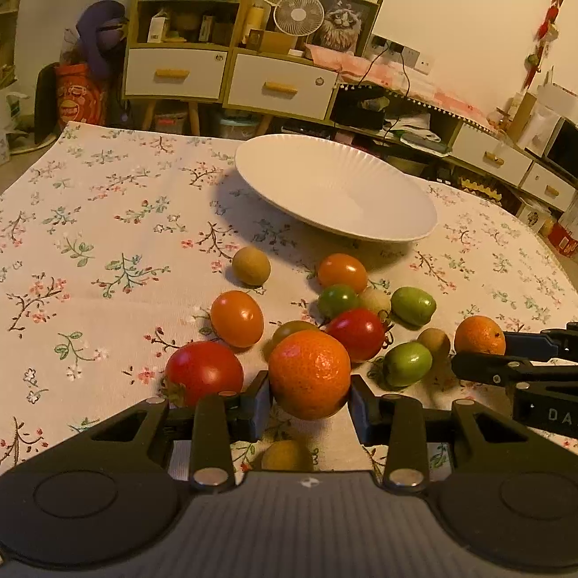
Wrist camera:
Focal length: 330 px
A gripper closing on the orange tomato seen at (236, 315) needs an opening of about 0.029 meters.
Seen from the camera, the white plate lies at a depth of 0.361 meters.
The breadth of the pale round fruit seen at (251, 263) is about 0.029 meters.
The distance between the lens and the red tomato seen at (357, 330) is 0.196 meters.
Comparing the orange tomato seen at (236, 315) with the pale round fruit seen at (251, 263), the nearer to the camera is the orange tomato.
